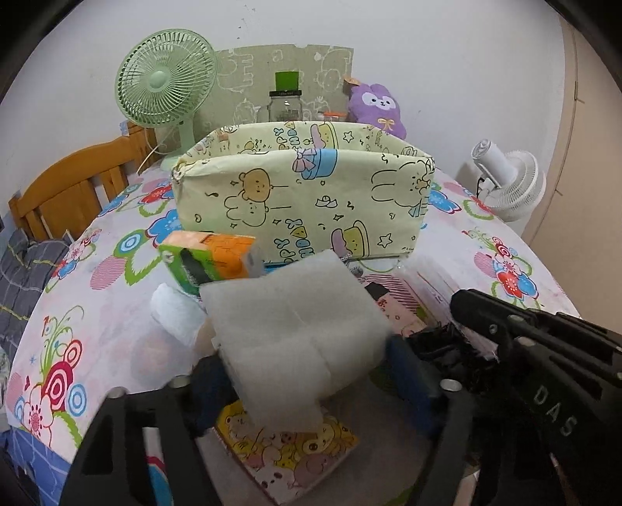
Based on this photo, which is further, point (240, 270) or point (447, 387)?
point (240, 270)

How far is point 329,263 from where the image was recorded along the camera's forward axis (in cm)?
13.2

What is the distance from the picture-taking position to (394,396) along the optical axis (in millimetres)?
125

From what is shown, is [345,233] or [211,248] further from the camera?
[345,233]

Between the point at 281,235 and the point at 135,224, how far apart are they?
246 mm

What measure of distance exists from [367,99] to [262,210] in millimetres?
519

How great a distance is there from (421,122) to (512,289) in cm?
64.0

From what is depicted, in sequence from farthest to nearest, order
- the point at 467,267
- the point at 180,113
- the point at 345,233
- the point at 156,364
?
the point at 180,113, the point at 467,267, the point at 345,233, the point at 156,364

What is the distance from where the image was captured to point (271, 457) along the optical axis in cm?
8.1

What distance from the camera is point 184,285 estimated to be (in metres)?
0.167

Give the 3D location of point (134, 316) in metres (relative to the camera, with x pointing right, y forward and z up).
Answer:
(-0.151, 0.159, -0.037)

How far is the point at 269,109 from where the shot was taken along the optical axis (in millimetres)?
423

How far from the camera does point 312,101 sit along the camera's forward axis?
52.7 cm

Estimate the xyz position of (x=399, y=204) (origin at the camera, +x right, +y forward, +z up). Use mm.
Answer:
(67, 173, 53)

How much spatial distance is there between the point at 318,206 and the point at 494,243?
247 mm

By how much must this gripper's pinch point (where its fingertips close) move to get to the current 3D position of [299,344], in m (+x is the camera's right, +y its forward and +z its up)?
(-0.005, -0.034, 0.005)

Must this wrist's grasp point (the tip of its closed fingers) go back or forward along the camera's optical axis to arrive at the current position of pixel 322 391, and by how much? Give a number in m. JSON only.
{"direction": "back", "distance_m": 0.038}

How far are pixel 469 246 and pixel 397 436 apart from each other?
22.7cm

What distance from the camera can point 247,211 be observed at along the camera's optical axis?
0.158 m

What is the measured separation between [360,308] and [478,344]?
0.104m

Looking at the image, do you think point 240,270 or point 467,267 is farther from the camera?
point 467,267

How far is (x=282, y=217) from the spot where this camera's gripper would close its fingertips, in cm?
8.4

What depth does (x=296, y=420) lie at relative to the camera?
0.288ft

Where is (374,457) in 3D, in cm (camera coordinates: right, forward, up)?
(3.3, 9.8, -10.0)

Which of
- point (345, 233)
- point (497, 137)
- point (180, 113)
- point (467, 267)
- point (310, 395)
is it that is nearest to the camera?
point (310, 395)

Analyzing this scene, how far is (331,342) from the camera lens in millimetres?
99

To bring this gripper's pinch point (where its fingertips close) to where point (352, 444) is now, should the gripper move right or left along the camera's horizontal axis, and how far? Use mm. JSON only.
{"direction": "right", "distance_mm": 18}
